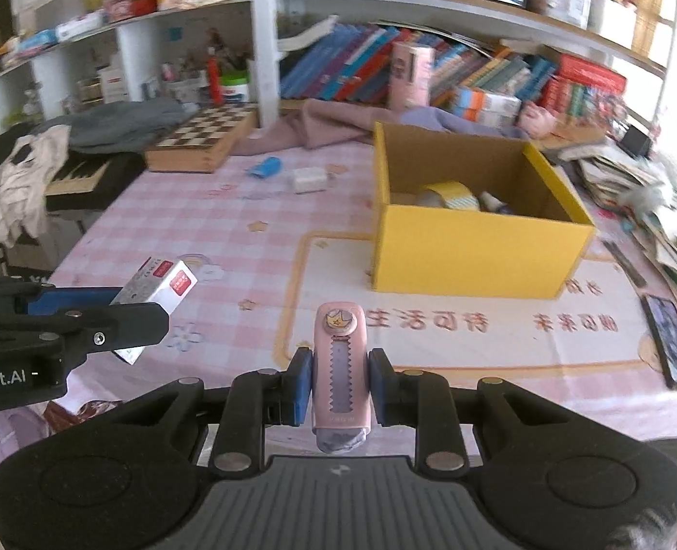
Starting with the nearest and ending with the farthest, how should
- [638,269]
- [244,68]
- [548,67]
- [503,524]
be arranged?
[503,524] < [638,269] < [548,67] < [244,68]

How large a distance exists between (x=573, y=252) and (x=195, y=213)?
515mm

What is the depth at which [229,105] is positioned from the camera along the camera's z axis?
0.762 m

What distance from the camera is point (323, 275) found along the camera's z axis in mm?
425

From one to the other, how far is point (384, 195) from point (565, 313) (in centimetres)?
27.3

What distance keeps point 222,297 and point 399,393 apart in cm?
33.8

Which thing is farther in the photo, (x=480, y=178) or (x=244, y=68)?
(x=244, y=68)

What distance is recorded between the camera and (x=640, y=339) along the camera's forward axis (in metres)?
0.350

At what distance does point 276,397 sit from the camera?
0.300 feet

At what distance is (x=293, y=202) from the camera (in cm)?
53.3

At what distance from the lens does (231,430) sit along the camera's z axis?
0.215ft

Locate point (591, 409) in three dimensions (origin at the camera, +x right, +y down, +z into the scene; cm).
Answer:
(26.8, 14.3, 29.5)

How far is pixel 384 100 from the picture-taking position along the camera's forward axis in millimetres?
768

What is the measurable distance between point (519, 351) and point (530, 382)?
0.039 m

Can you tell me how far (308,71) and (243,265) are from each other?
21.71 inches

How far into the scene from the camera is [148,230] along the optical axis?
486 mm

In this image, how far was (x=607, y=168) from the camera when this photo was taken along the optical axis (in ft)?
1.803

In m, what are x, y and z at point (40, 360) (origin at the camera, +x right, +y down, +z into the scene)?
(-0.082, 0.024, 0.072)

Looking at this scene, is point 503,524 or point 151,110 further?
point 151,110

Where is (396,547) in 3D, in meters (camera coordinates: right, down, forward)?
(0.008, 0.037, 0.039)

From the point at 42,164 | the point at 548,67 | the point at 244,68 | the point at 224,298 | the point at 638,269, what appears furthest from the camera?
the point at 244,68

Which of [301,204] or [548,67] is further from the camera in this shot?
[548,67]

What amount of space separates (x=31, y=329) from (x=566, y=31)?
86.9 centimetres
